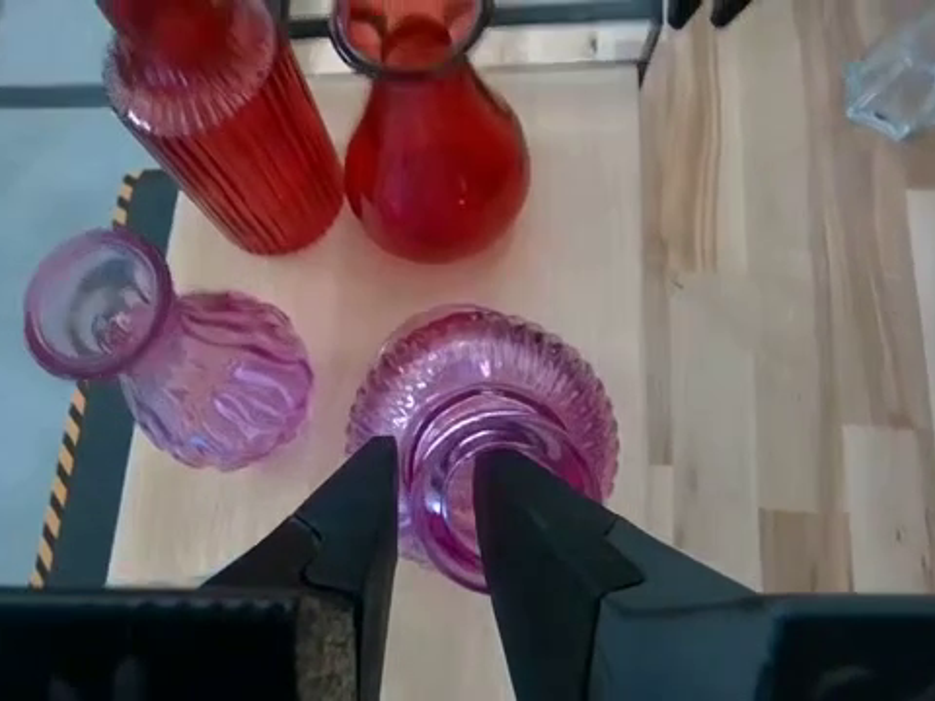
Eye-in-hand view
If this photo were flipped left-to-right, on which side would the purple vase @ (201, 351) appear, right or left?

Right.

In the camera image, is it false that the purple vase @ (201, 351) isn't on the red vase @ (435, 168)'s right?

No.

